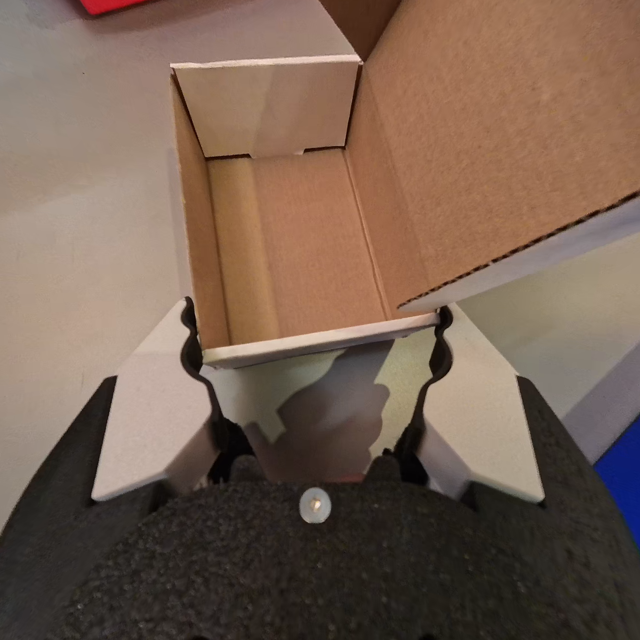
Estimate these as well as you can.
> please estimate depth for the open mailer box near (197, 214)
It's 14.0 centimetres away.
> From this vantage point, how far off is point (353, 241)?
That's 18.1 centimetres.
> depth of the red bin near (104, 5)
About 20.2 centimetres.
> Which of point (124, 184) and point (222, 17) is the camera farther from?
Point (222, 17) is more distant.
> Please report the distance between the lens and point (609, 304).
Close to 19.6 centimetres.
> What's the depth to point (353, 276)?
I'd estimate 17.5 centimetres.
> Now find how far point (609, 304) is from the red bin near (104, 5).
I'd say 43.6 centimetres.
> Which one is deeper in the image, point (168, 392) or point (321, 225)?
I'd go with point (321, 225).
